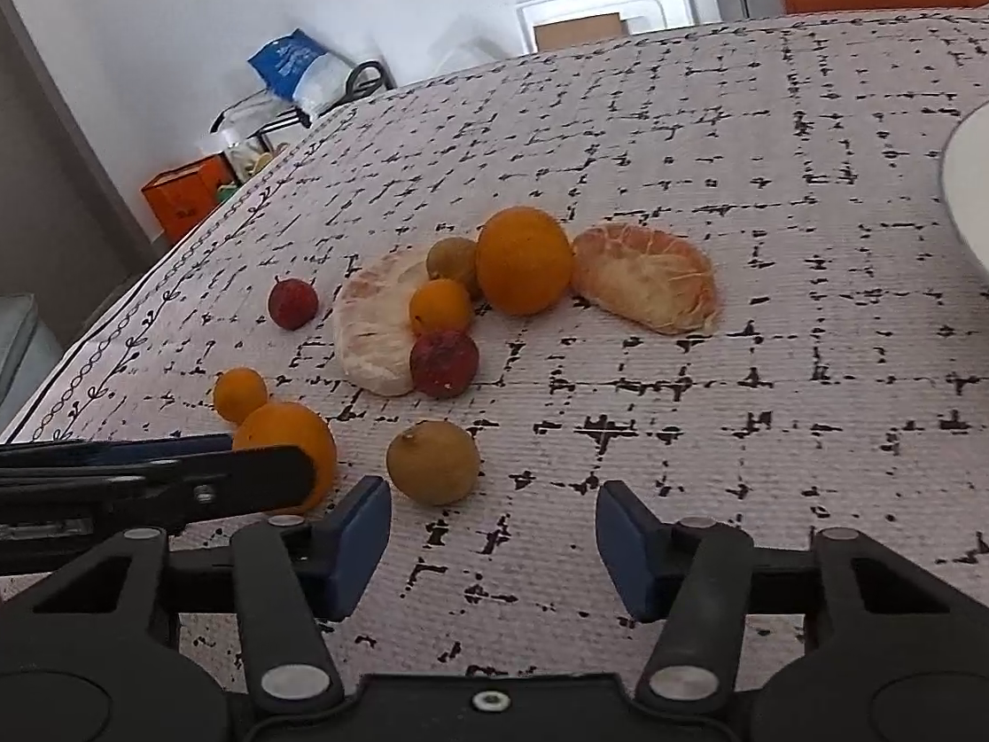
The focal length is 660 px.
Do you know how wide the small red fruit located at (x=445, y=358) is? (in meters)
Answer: approx. 0.024 m
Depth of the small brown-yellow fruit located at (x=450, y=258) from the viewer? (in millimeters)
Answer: approx. 272 mm
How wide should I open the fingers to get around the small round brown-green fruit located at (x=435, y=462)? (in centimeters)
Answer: approx. 2.8 cm
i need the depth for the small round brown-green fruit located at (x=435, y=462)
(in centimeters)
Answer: approx. 19.0 cm
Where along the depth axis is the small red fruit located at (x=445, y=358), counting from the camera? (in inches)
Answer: approx. 9.1 in
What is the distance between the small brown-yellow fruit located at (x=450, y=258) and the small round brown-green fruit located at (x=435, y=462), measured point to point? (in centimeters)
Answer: approx. 10.6 cm
